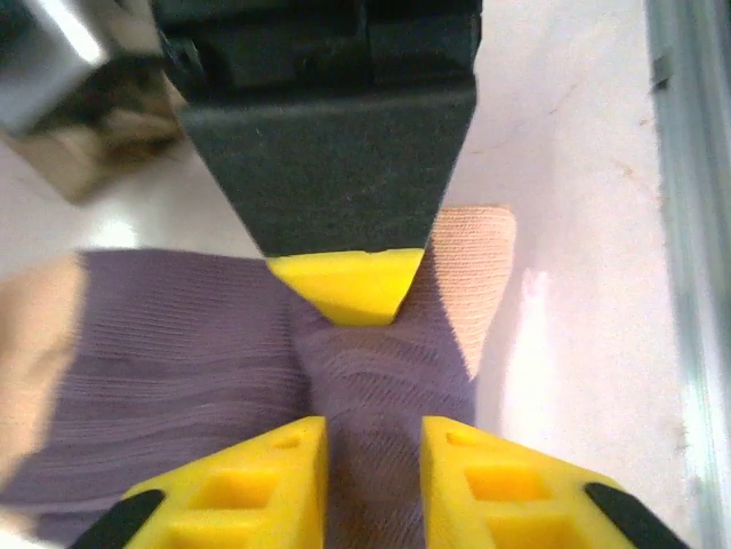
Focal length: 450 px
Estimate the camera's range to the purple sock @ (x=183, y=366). about 14.1 cm
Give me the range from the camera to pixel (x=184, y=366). about 14.1 cm
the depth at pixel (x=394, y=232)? about 9.0 cm
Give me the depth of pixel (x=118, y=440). about 13.2 cm
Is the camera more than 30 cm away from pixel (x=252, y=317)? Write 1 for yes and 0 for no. 0
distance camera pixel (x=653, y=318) about 16.0 cm
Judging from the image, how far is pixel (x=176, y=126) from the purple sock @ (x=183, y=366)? about 8.9 cm
